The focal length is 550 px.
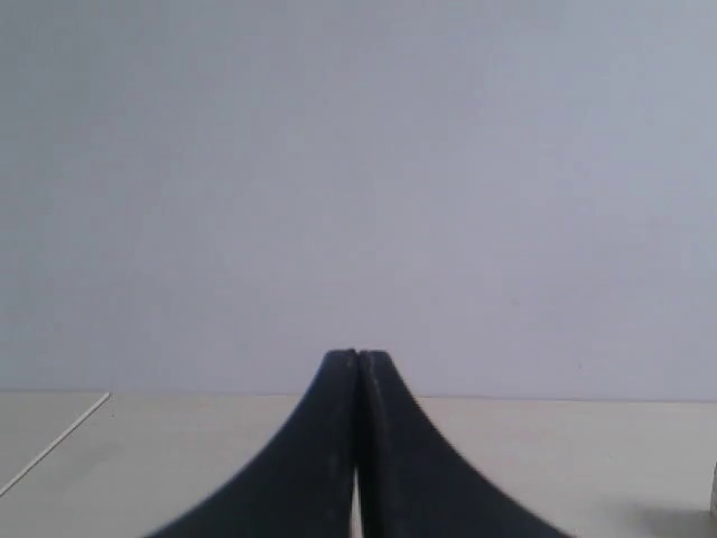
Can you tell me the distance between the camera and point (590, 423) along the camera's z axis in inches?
24.79

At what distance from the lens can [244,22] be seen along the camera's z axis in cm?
59.9

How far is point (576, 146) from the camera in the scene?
61.6 cm

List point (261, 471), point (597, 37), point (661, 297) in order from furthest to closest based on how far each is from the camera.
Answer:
1. point (661, 297)
2. point (597, 37)
3. point (261, 471)

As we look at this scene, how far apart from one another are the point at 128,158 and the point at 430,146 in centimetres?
35.0

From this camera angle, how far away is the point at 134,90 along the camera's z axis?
623 mm

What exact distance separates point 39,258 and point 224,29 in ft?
1.18

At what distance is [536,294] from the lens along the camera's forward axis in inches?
26.05

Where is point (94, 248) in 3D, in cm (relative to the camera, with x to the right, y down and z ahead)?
(-31.9, 0.5, 67.8)

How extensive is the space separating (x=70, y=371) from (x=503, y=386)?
0.56 metres

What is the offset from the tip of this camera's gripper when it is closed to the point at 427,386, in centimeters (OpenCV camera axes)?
(8.8, 14.8, 57.9)

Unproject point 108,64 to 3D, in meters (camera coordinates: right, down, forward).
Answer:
(-0.275, -0.199, 0.617)

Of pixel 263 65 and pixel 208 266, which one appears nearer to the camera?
pixel 263 65

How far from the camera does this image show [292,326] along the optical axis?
0.69m

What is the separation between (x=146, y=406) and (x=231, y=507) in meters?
0.70

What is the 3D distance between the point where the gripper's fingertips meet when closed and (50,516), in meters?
0.50

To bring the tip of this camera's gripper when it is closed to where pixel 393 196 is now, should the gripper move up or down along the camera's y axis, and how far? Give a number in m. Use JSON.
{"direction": "up", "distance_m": 0.087}

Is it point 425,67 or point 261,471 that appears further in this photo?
point 425,67

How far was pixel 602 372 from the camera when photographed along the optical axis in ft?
2.23

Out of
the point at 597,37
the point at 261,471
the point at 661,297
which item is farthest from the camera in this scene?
the point at 661,297

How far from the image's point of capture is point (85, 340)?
28.00 inches

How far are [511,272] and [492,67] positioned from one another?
0.23 metres

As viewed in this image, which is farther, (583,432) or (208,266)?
(208,266)

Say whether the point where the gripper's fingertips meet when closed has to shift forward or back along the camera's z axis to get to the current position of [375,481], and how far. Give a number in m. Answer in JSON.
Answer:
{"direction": "back", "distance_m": 0.044}

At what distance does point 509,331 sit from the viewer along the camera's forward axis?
2.214 ft

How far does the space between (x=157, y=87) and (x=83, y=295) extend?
27.7 cm

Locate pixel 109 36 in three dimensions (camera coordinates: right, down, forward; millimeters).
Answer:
(-270, -226, 608)
